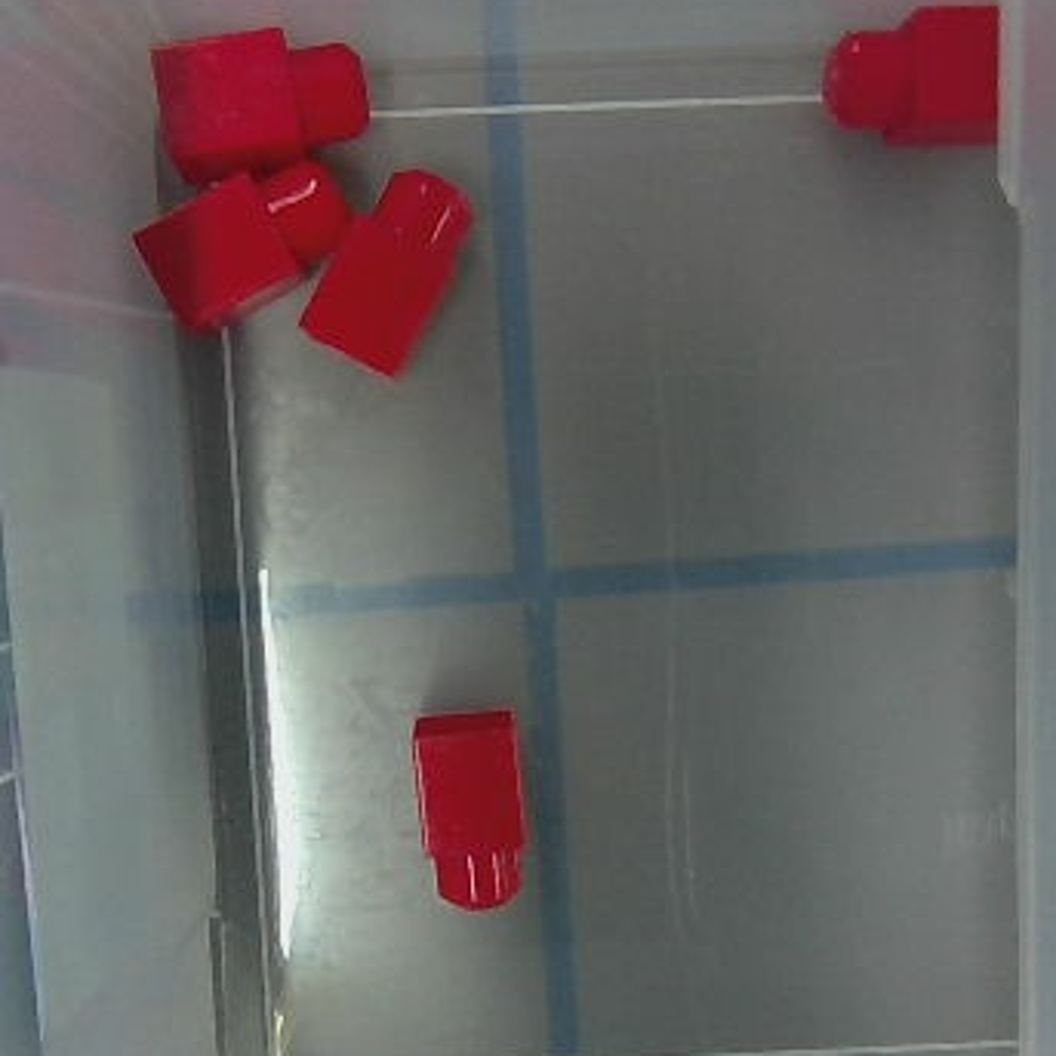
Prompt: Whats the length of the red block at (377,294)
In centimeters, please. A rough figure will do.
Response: Maybe 5 cm.

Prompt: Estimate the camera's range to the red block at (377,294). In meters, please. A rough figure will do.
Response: Somewhere near 0.41 m.

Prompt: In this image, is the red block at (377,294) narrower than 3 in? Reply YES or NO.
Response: YES

